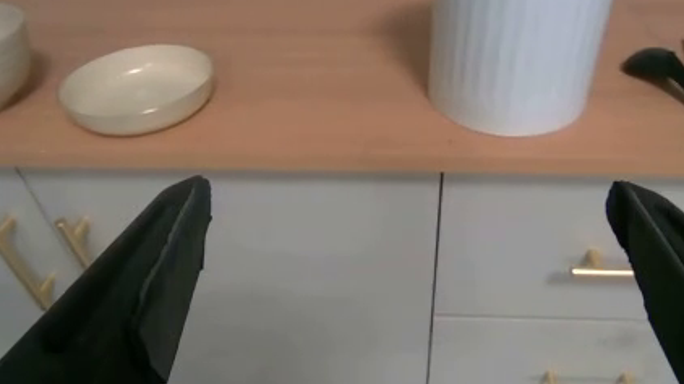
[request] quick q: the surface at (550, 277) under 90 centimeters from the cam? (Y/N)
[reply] Y.
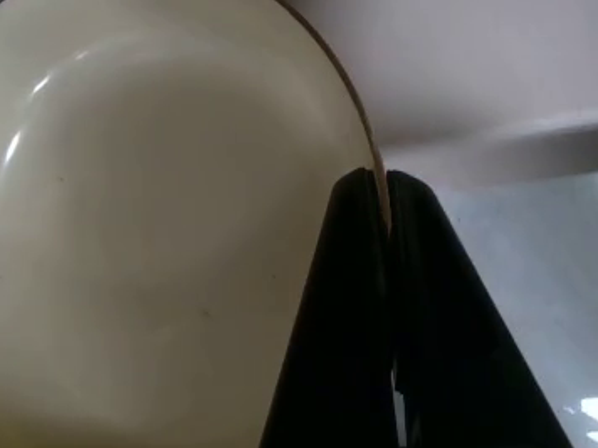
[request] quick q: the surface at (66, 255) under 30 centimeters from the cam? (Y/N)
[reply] Y.
